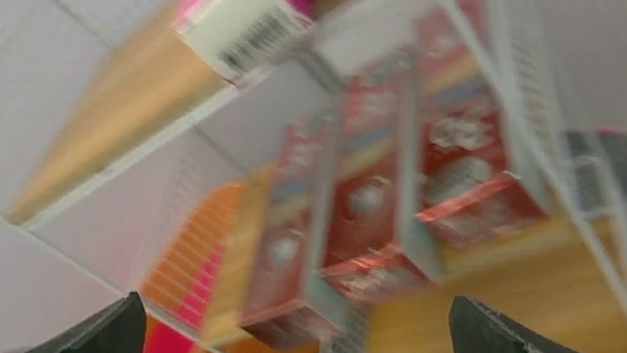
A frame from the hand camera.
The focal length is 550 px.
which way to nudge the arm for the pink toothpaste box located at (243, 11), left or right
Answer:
Left
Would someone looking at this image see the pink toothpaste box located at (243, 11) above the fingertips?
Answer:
Yes
